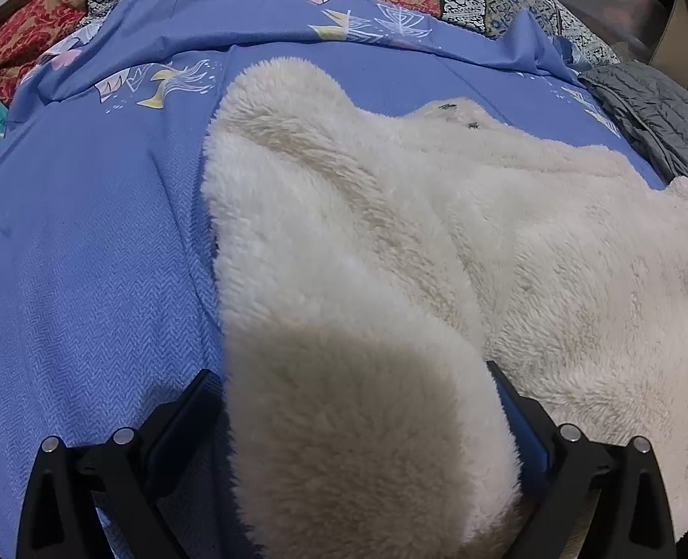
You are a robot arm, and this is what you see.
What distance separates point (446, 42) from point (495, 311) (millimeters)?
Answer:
436 mm.
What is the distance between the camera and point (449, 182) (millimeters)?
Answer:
127 mm.
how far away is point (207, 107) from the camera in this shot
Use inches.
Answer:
7.4 in.
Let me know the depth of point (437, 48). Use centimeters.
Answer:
31.3 cm.
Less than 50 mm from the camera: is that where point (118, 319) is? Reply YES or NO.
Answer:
NO.
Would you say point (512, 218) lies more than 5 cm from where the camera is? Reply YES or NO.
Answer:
YES.
